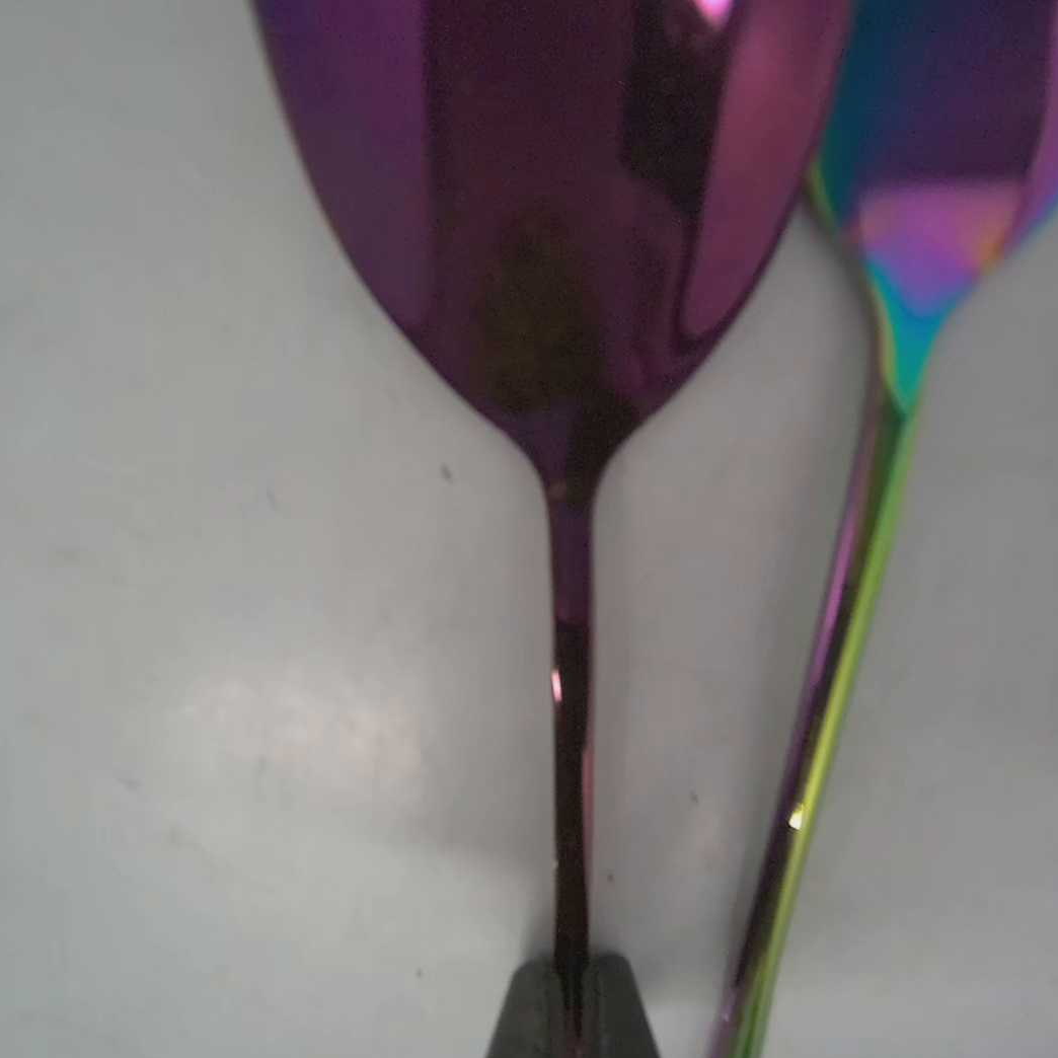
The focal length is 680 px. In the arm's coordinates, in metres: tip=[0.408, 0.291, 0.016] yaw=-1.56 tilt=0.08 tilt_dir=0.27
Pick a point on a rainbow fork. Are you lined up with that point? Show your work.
Rainbow fork: at (836, 672)
Going straight down, the gripper lands at: (585, 995)
Gap right in the image ~ 0.027 m
Gap up in the image ~ 0.049 m
Image right, in the arm's axes = (cos(yaw), sin(yaw)) = (cos(-1.56), sin(-1.56)) = (0.011, -1.000)
Image up, in the arm's axes = (-sin(yaw), cos(yaw)) = (1.000, 0.011)
Move = gap right * image right + gap up * image up = 0.027 * (0.011, -1.000) + 0.049 * (1.000, 0.011) = (0.049, -0.026) m
Target = tip + move = (0.408, 0.291) + (0.049, -0.026) = (0.457, 0.265) m
Distance to move = sqrt(0.049**2 + (-0.026)**2) = 0.055 m
Lined up (within 0.02 m)? 0.055 >= 0.02, so no
